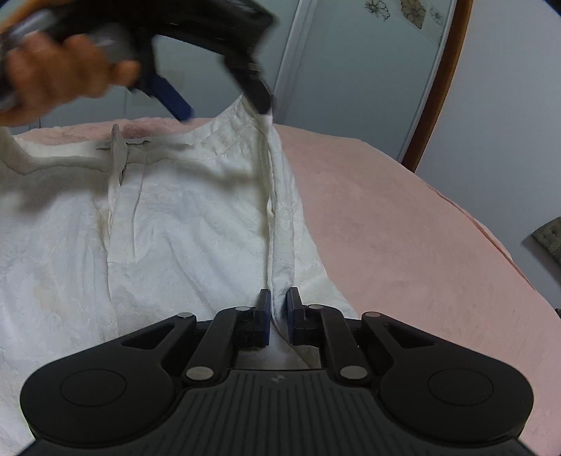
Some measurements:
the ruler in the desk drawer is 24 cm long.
From the spot at <118, 154>, how far is the spot at <69, 156>? Give it in cm. Round it.
roughly 8 cm

How long would a straight line from the white pants at <168, 225> to the pink bed at <403, 228> be? Give it in cm. Round it.
roughly 22 cm

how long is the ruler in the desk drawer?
the ruler is 24 cm long.

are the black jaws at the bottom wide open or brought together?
brought together

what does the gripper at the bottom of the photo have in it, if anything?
a bit of white fabric

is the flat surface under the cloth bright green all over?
no, it's pale pink

